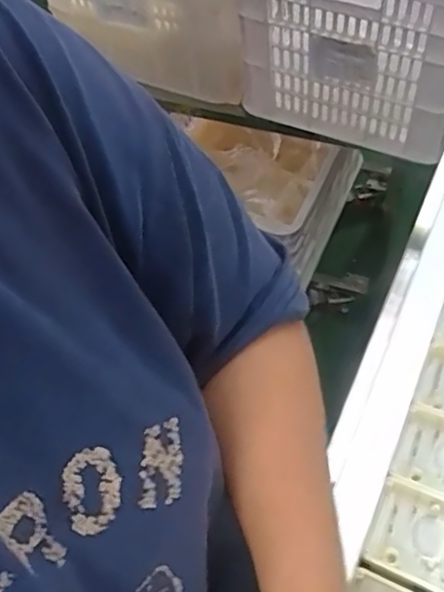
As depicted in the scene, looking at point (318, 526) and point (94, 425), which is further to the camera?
point (318, 526)

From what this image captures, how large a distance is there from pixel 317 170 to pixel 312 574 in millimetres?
989

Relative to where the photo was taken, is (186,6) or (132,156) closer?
(132,156)

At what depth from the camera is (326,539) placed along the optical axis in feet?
1.03

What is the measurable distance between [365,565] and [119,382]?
207 millimetres

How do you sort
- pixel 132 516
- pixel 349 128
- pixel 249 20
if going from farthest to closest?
pixel 349 128, pixel 249 20, pixel 132 516

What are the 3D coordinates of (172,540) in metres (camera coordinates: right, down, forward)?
(-0.020, 0.103, 0.259)

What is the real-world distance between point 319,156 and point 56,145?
3.434 ft

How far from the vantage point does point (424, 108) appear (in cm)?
82.7

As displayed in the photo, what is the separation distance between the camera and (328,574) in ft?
1.00

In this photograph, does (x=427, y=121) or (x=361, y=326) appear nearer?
(x=427, y=121)

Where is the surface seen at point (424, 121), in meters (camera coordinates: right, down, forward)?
(0.309, -0.267, 0.844)

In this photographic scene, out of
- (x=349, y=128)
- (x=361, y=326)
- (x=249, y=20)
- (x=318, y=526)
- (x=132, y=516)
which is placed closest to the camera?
(x=132, y=516)

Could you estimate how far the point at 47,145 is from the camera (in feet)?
0.66

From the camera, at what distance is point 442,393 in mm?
396

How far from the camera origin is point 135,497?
9.34 inches

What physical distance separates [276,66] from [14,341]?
804 mm

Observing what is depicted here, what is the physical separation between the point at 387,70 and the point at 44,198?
2.367 ft

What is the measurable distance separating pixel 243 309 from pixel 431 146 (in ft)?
2.21

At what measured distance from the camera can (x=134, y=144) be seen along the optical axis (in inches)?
9.11

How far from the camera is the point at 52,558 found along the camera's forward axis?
21.0 centimetres

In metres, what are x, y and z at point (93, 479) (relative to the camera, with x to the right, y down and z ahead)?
(-0.047, 0.067, 0.226)

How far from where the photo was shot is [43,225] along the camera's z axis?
206mm
